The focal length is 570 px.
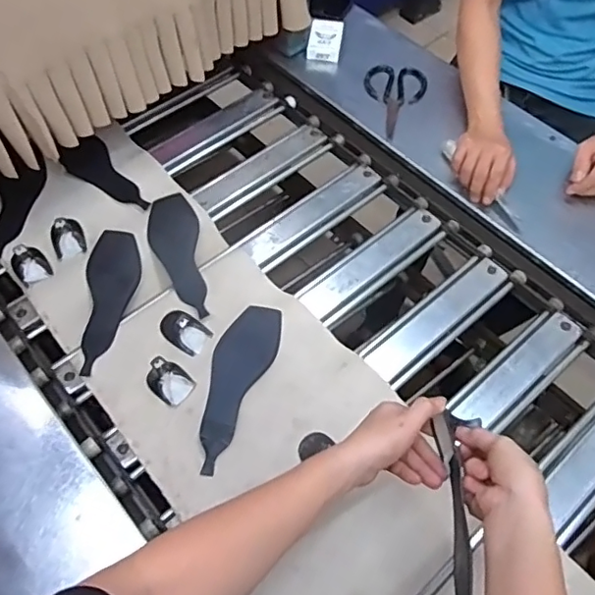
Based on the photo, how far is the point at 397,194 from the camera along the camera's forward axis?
0.975 meters

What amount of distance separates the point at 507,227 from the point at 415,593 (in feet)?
1.781

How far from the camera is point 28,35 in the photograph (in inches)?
28.25

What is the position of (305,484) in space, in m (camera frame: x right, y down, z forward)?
(0.007, 0.168, 0.511)

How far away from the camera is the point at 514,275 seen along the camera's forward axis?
2.872ft

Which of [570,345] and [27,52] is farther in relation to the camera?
[570,345]

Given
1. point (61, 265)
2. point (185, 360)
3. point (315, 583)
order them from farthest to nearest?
point (61, 265) > point (185, 360) > point (315, 583)

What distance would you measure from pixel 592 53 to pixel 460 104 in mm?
236

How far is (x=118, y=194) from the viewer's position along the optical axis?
3.091 ft

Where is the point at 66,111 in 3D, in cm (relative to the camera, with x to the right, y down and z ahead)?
(-33.2, -26.7, 81.6)

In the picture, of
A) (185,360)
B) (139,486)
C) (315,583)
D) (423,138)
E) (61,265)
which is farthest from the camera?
(423,138)

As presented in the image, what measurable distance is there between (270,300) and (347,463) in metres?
0.355

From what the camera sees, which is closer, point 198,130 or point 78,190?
point 78,190

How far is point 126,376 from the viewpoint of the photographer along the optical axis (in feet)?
2.534

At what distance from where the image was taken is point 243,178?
3.211ft

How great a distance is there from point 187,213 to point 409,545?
1.919 ft

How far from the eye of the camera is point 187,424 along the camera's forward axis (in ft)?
2.423

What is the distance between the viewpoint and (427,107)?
1.016 m

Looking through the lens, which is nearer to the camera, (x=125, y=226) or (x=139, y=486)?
(x=139, y=486)

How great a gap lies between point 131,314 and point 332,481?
17.22 inches

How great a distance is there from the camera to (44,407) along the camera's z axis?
2.367ft

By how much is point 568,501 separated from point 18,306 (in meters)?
0.791

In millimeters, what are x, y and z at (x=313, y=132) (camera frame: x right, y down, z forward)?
(29, -297, 1023)
